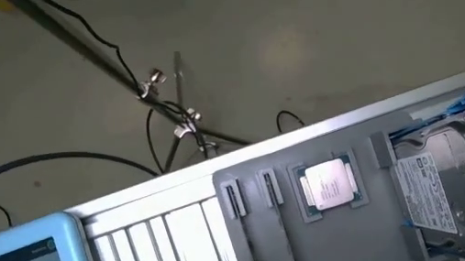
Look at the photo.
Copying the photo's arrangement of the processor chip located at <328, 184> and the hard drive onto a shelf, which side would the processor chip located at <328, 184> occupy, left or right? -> left
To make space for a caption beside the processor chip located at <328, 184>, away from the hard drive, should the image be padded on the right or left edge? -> left
